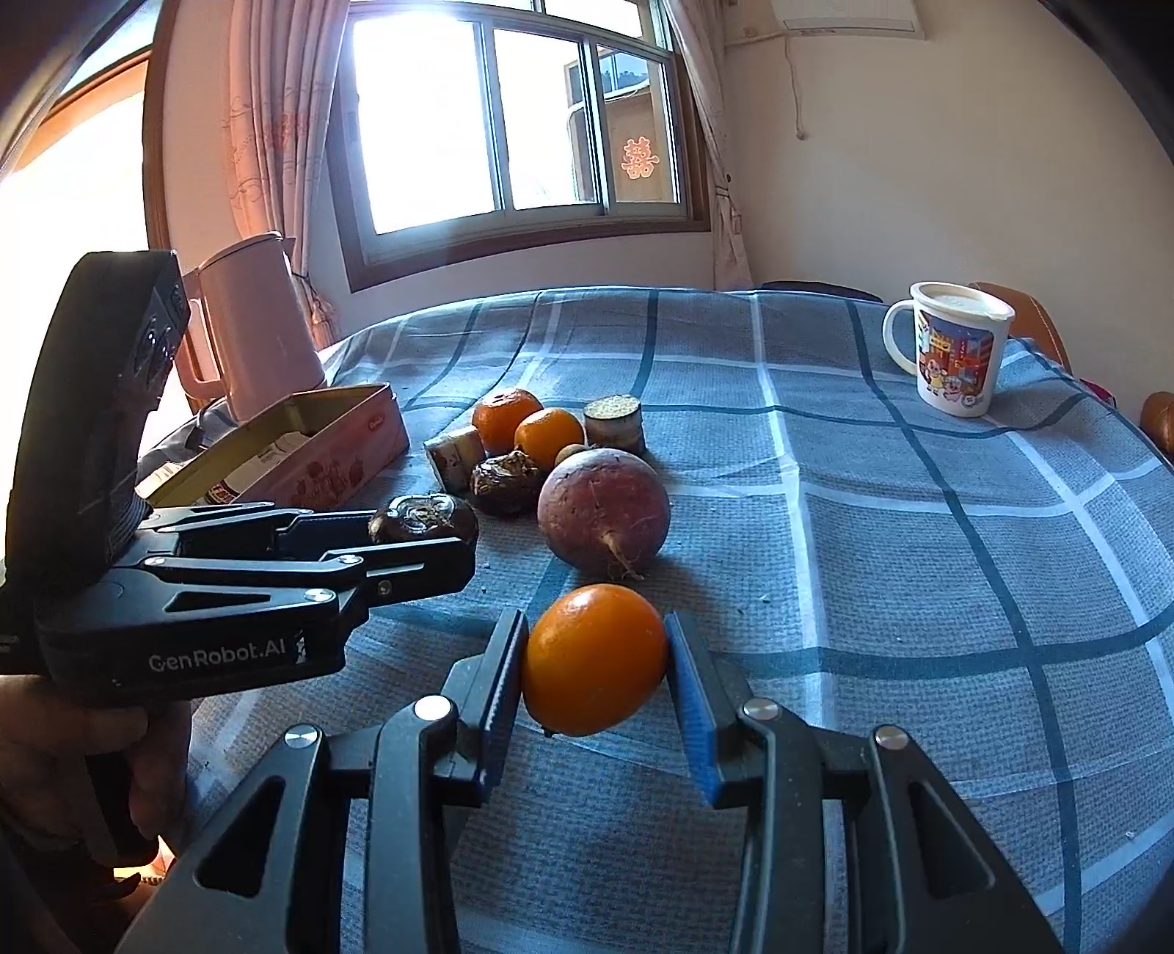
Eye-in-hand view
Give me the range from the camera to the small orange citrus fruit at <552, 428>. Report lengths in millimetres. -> ~246 mm
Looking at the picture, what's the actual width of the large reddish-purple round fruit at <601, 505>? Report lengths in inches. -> ~2.0 in
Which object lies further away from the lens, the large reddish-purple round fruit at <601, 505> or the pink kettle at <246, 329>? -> the pink kettle
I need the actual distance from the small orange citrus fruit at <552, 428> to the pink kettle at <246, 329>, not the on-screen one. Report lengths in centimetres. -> ~44.1 cm
